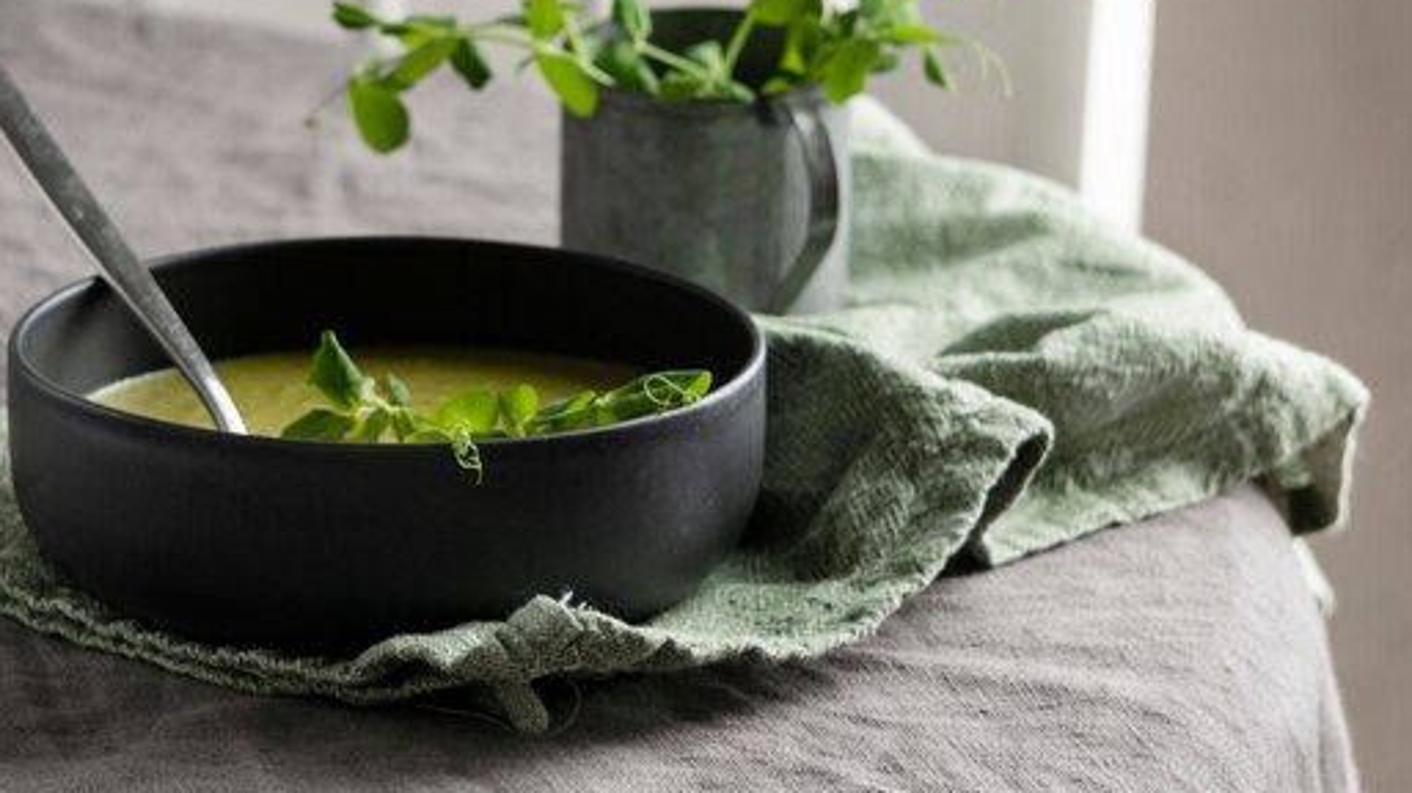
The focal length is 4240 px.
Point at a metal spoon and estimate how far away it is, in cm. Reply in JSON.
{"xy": [100, 238], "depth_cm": 97.6}
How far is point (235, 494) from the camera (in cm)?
88.1
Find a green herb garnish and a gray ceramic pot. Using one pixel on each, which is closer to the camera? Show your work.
Green herb garnish: at (469, 406), depth ≈ 90.9 cm
Gray ceramic pot: at (714, 183), depth ≈ 110.7 cm
Depths: 90.9 < 110.7
Closer: green herb garnish
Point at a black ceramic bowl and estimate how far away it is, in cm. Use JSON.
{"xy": [383, 497], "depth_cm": 87.7}
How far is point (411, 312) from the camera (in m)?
1.030
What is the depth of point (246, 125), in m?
1.373
